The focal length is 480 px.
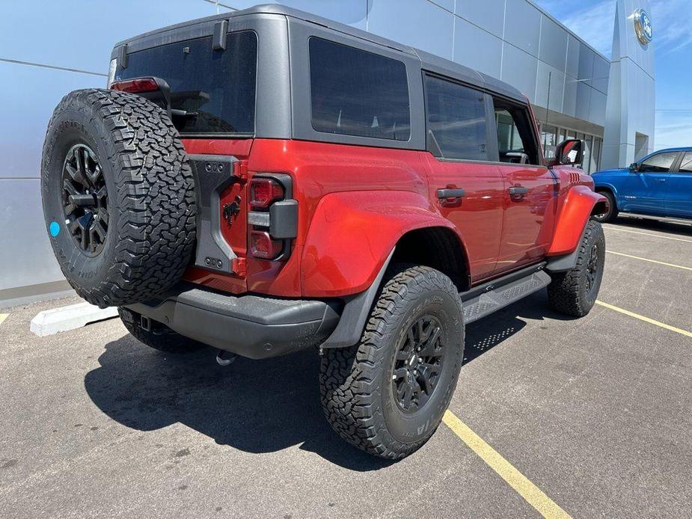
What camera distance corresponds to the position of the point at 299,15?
217 centimetres

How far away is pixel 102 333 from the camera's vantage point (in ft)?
13.8

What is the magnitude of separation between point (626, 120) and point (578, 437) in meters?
19.6

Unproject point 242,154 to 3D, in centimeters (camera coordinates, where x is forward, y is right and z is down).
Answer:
(206, -44, -45)

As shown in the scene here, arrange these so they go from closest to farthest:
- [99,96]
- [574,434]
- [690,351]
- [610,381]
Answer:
[99,96]
[574,434]
[610,381]
[690,351]

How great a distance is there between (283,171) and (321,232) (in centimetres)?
30

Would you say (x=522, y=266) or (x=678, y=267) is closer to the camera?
(x=522, y=266)

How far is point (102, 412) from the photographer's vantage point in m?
2.91

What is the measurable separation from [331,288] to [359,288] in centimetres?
13

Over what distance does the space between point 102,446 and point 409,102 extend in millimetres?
2498

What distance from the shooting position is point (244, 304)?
2.10 metres

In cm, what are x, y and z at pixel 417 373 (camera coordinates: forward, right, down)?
(255, 37, 60)

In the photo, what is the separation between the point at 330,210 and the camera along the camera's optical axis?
2088mm

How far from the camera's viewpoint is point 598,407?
3059mm

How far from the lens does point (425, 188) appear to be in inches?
106

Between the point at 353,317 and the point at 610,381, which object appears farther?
the point at 610,381

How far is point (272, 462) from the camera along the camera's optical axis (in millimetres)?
2451

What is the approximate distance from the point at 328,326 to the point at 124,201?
1000 mm

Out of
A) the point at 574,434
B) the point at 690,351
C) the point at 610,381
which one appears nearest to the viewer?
the point at 574,434

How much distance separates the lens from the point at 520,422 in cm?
285

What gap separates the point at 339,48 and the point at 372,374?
1.55 m

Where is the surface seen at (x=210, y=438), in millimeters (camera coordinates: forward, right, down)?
(2660, -744, 984)

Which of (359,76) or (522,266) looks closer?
(359,76)
